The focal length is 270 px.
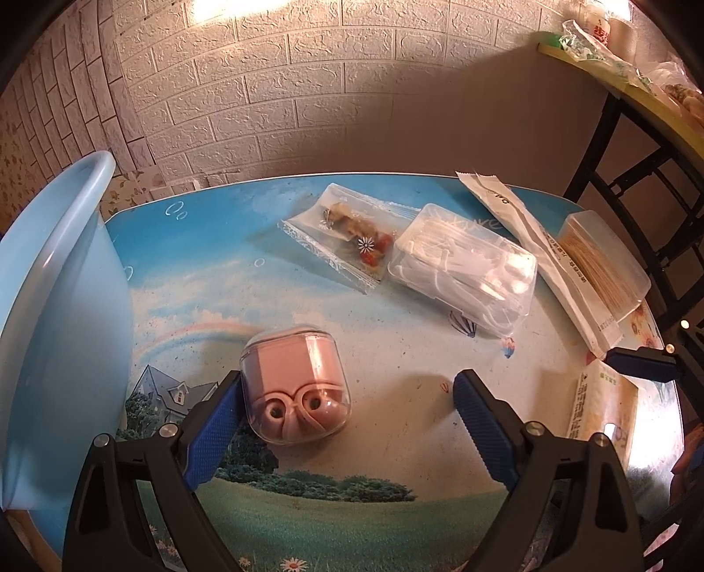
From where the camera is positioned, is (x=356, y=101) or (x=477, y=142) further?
(x=477, y=142)

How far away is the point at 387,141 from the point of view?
52.0 centimetres

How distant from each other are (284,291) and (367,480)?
10.6 centimetres

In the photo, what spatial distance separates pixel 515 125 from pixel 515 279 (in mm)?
572

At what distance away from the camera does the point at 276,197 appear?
0.653 ft

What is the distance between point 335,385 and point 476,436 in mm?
58

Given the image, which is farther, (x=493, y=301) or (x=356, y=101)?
(x=356, y=101)

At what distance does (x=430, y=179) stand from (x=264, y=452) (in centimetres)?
23.4

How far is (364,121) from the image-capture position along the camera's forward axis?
481 mm

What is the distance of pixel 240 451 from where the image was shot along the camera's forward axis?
0.10 meters

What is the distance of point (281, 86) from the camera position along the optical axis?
40.6cm

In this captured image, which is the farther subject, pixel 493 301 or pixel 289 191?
pixel 289 191

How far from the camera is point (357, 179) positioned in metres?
0.21

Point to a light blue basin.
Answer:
(53, 308)

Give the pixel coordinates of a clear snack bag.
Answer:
[348, 236]

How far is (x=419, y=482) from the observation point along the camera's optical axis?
0.302ft

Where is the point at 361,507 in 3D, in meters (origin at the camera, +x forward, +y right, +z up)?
(0.087, 0.004, -0.086)

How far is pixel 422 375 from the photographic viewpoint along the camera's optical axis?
0.12m

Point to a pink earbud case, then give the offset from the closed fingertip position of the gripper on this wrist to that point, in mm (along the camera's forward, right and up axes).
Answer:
(297, 387), offset (-39, -19, 3)

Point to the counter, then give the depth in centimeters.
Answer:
(211,273), 15.6 centimeters

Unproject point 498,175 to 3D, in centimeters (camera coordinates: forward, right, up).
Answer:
(56.4, 37.3, 31.1)
